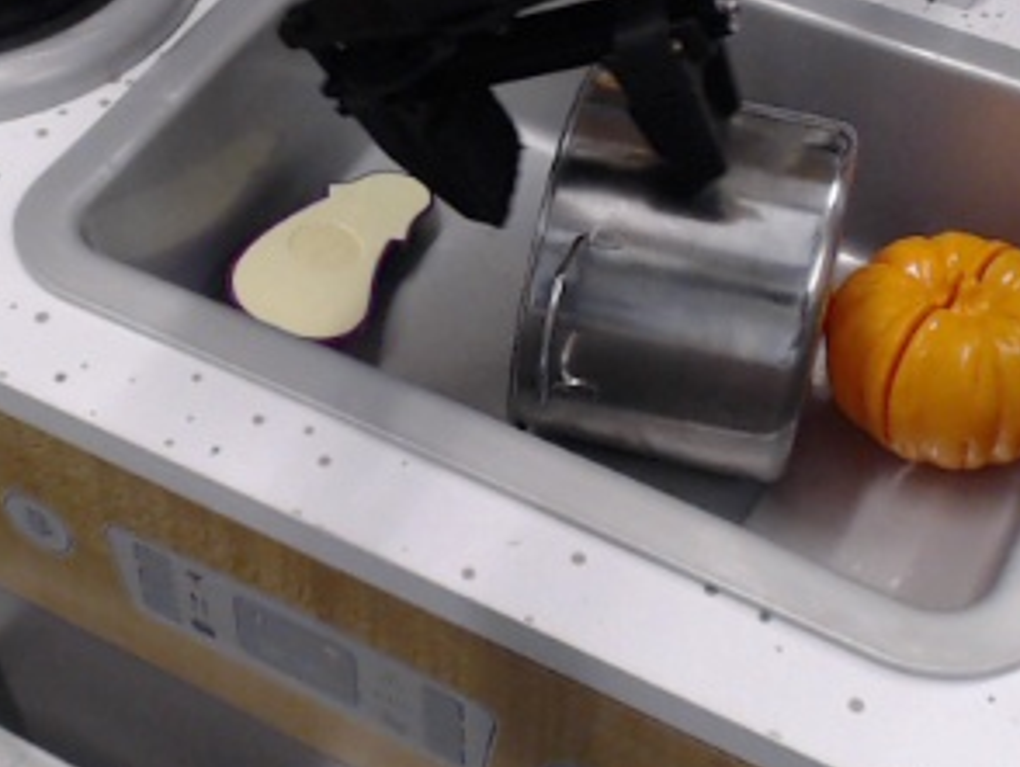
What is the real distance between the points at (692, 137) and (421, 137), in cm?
6.2
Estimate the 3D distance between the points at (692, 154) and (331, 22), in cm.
8.4
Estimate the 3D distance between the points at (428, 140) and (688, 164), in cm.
5.9
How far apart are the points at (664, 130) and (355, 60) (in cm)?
7.2
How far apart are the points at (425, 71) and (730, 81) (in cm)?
6.8
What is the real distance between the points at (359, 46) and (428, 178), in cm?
3.6
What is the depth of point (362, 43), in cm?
47.2
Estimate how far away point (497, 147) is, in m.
0.50
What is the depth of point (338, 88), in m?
0.47
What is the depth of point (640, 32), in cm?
43.3
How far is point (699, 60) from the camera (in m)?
0.45
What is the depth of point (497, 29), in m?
0.46
